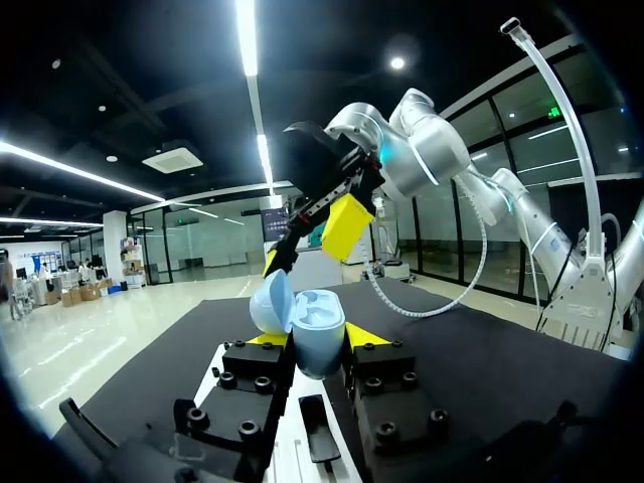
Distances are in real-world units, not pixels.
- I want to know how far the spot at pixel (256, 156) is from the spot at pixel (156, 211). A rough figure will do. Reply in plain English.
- The distance is about 11 ft.
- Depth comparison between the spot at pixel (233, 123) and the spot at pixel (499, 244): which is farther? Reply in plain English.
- The spot at pixel (233, 123) is the farther one.
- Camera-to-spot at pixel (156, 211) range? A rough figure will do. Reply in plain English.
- Estimated at 14 ft.
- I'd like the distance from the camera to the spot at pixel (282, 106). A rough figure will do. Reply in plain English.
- Roughly 8 ft from the viewpoint.
